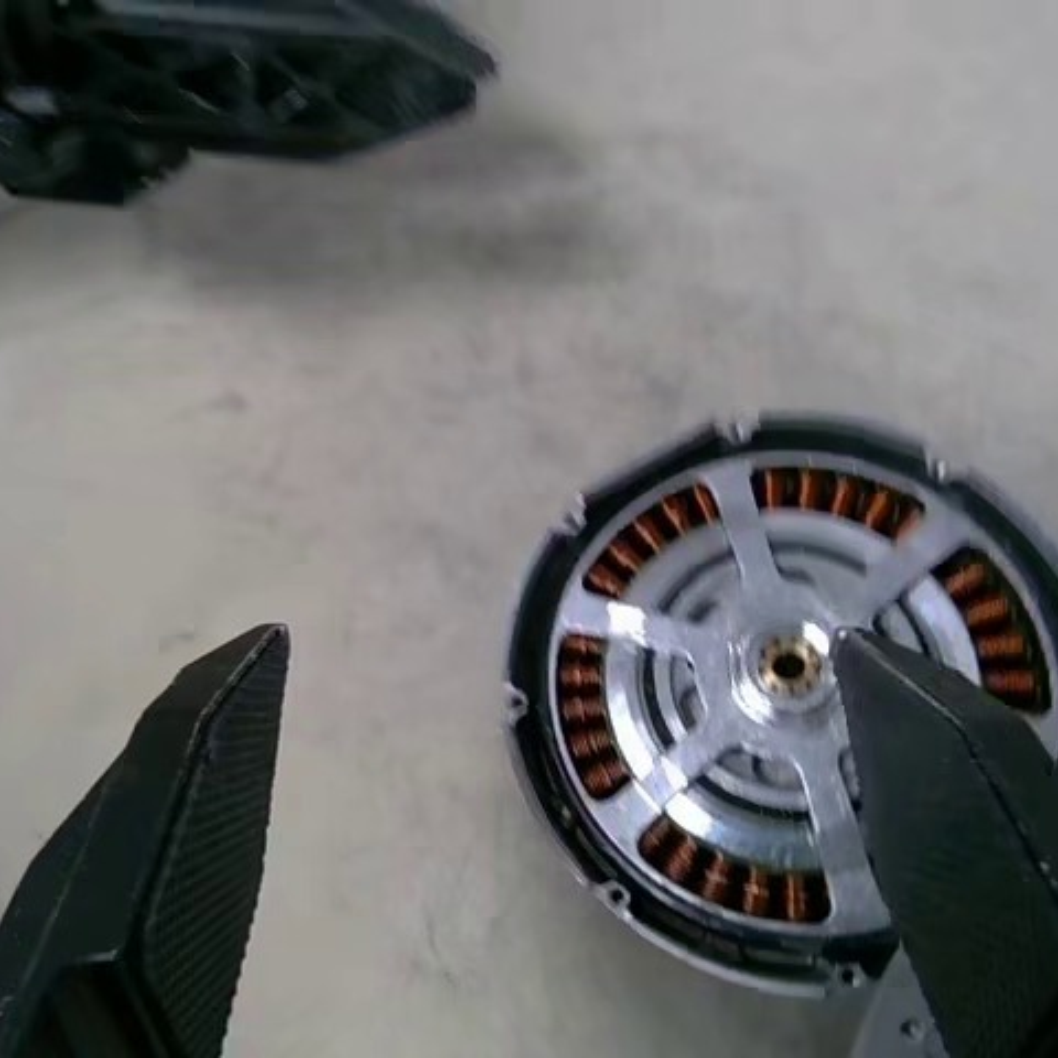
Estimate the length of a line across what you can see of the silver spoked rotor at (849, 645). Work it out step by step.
Real span ≈ 9.0 cm
Endpoints: (567, 856), (1023, 516)
Span in the image = √((1023 − 567)² + (856 − 516)²) = 569 px
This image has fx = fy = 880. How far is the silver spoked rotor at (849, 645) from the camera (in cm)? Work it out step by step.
Distance = focal length × real span ÷ span in the image = 880 × 9.0 ÷ 569 = 13.9 cm
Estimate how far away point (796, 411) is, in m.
0.172
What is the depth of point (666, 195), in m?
0.203
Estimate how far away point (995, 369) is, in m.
0.168
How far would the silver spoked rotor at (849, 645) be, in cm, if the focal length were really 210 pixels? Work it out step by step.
Distance = focal length × real span ÷ span in the image = 210 × 9.0 ÷ 569 = 3.3 cm
